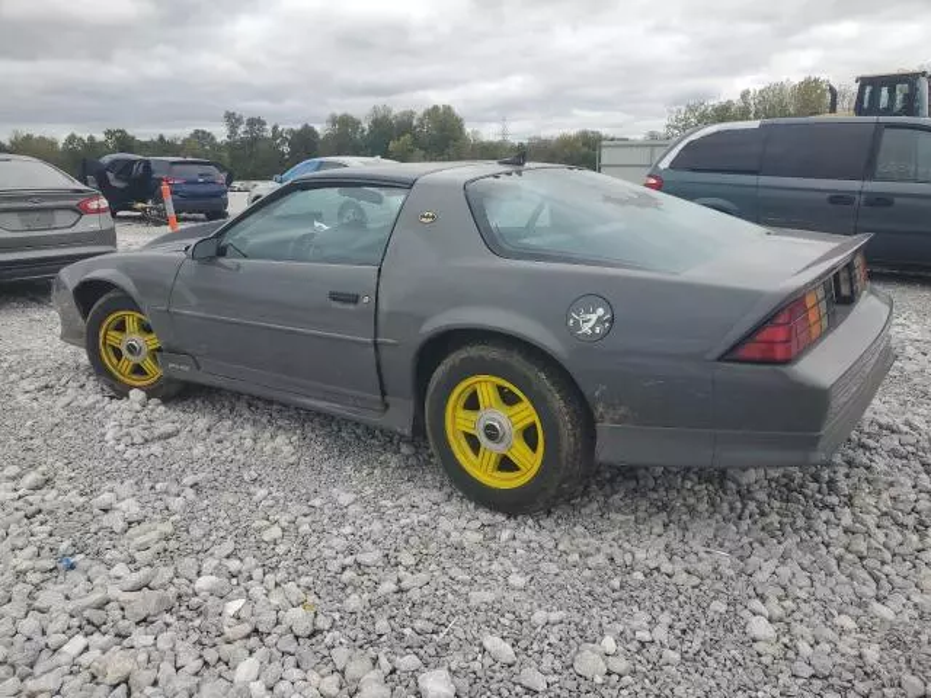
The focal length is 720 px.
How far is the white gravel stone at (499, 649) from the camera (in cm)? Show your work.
Opposite edges: (485, 636), (513, 663)
True span ≈ 11.5 cm
Span in pixels = √((513 - 485)² + (663 - 636)²) = 39 px
Depth = focal length · true span / span in pixels = 720 · 11.5 / 39 = 212.3 cm
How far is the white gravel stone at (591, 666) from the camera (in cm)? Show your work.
Opposite edges: (572, 664), (606, 664)
True span ≈ 9.5 cm
Span in pixels = 606 - 572 = 34 px
Depth = focal length · true span / span in pixels = 720 · 9.5 / 34 = 201.2 cm
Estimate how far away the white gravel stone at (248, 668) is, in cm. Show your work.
Opposite edges: (249, 657), (249, 684)
True span ≈ 7.7 cm
Span in pixels = 684 - 657 = 27 px
Depth = focal length · true span / span in pixels = 720 · 7.7 / 27 = 205.3 cm
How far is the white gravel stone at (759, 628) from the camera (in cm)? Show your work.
Opposite edges: (746, 630), (774, 630)
True span ≈ 8.6 cm
Span in pixels = 774 - 746 = 28 px
Depth = focal length · true span / span in pixels = 720 · 8.6 / 28 = 221.1 cm
